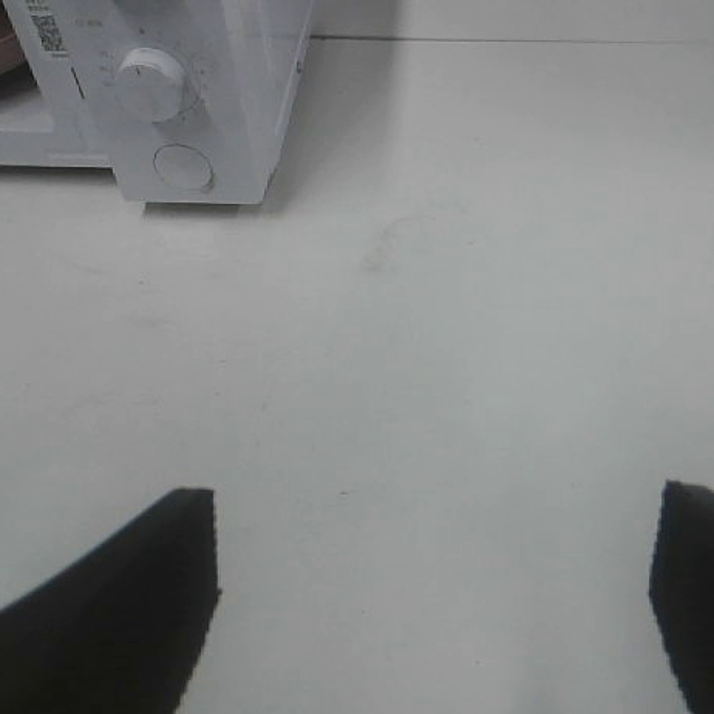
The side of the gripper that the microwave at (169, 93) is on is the left.
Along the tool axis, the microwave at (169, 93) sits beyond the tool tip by 357 millimetres.
